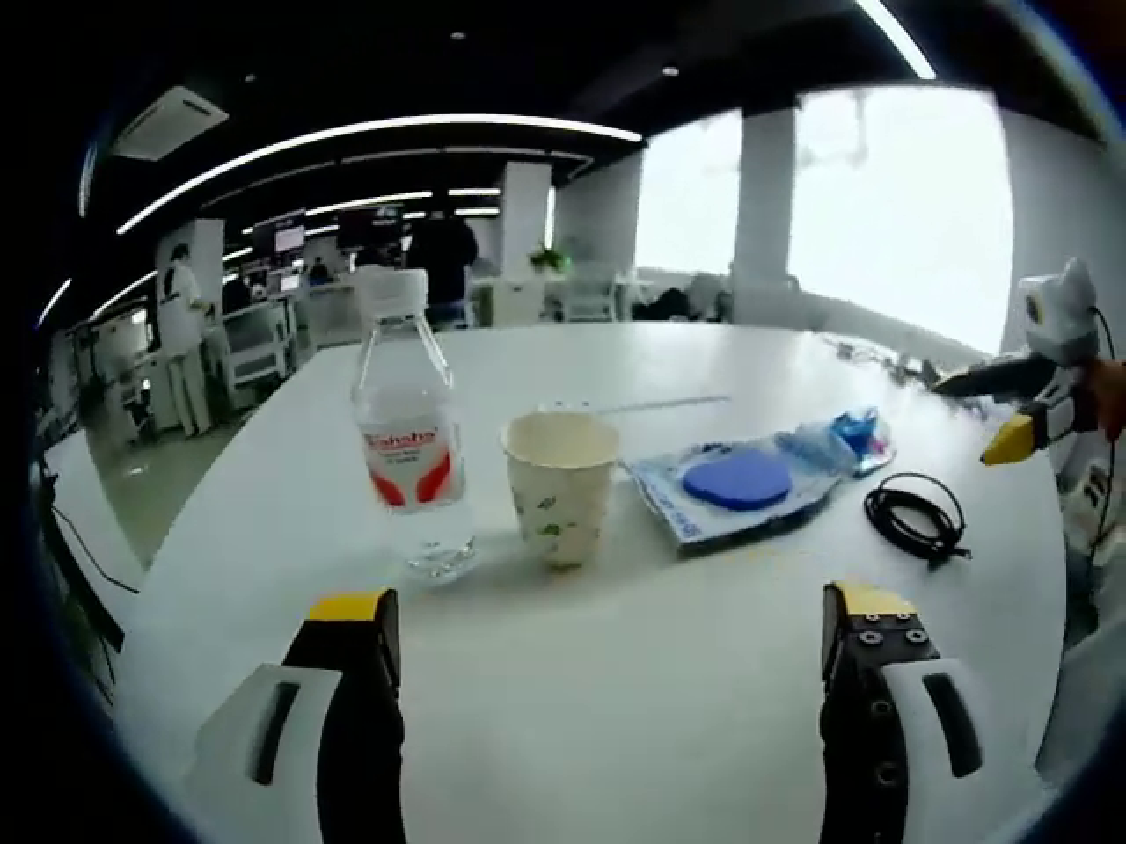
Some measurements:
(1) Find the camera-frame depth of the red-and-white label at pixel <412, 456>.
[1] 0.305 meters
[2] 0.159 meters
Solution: [2] 0.159 meters
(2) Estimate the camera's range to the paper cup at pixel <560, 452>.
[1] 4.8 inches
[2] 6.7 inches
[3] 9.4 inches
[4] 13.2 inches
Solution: [3] 9.4 inches
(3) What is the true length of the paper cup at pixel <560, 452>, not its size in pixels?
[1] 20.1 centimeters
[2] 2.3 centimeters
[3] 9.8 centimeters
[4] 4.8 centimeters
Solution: [3] 9.8 centimeters
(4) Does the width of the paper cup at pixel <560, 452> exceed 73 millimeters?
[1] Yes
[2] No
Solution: [2] No
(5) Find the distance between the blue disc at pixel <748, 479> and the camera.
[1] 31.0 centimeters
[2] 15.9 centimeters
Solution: [1] 31.0 centimeters
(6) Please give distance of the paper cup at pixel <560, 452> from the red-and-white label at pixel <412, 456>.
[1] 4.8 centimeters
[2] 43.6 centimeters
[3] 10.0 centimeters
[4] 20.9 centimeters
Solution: [3] 10.0 centimeters
